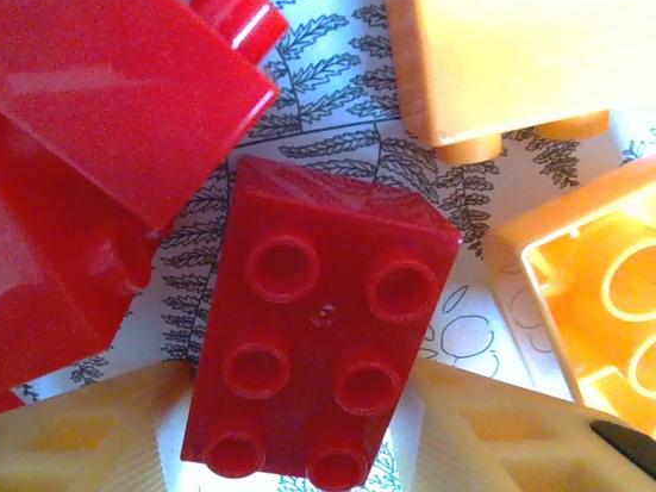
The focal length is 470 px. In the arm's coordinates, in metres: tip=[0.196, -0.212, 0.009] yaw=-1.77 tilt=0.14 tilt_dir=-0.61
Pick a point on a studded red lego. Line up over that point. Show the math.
Studded red lego: pixel (337, 262)
Going straight down, the gripper lands at: (287, 376)
Offset right in the image ≈ 0.005 m
Offset up in the image ≈ 0.035 m
Image right, in the arm's axes = (cos(yaw), sin(yaw)) = (cos(-1.77), sin(-1.77)) = (-0.198, -0.980)
Image up, in the arm's axes = (-sin(yaw), cos(yaw)) = (0.980, -0.198)
Move = offset right × image right + offset up × image up = 0.005 × (-0.198, -0.980) + 0.035 × (0.980, -0.198) = (0.033, -0.012) m
Target = tip + move = (0.196, -0.212) + (0.033, -0.012) = (0.229, -0.224) m
Distance to move = √(0.033² + (-0.012)²) = 0.035 m
Lined up before moving (within 0.02 m)? 0.035 ≥ 0.02, so no
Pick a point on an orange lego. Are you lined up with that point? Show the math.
Orange lego: pixel (580, 250)
Going straight down, the gripper lands at: (287, 376)
Offset right in the image ≈ 0.046 m
Offset up in the image ≈ 0.032 m
Image right, in the arm's axes = (cos(yaw), sin(yaw)) = (cos(-1.77), sin(-1.77)) = (-0.198, -0.980)
Image up, in the arm's axes = (-sin(yaw), cos(yaw)) = (0.980, -0.198)
Move = offset right × image right + offset up × image up = 0.046 × (-0.198, -0.980) + 0.032 × (0.980, -0.198) = (0.022, -0.051) m
Target = tip + move = (0.196, -0.212) + (0.022, -0.051) = (0.218, -0.263) m
Distance to move = √(0.022² + (-0.051)²) = 0.056 m
Lined up (within 0.02 m)? 0.056 ≥ 0.02, so no
